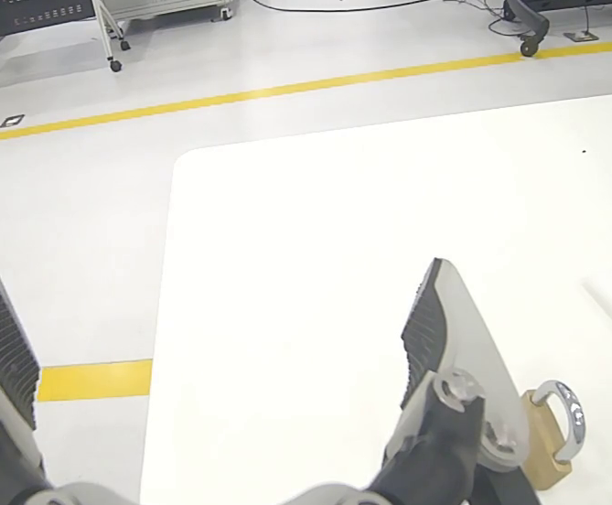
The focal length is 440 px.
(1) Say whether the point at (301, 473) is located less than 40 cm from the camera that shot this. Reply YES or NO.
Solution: YES
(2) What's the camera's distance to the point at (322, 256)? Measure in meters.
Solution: 0.384 m
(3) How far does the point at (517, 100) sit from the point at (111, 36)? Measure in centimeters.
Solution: 266.7 cm
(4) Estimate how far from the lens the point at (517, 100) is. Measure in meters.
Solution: 1.922 m
